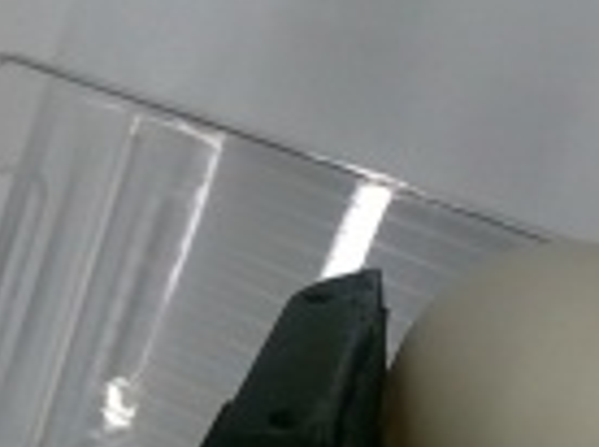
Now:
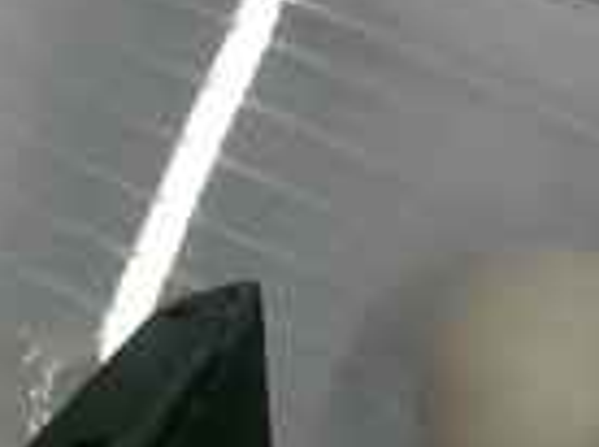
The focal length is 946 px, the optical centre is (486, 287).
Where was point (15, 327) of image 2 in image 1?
hidden
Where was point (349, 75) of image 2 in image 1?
[498, 252]
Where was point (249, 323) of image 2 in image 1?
on the gripper
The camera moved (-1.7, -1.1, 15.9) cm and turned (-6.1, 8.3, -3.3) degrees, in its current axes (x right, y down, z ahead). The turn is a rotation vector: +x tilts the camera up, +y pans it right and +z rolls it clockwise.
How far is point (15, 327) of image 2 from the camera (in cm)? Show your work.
Match in image 1: hidden, so can't triangulate
Estimated depth ≈ 16.9 cm
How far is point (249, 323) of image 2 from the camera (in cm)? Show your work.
Match in image 1: it moves with the camera, so can't triangulate
Estimated depth ≈ 9.6 cm
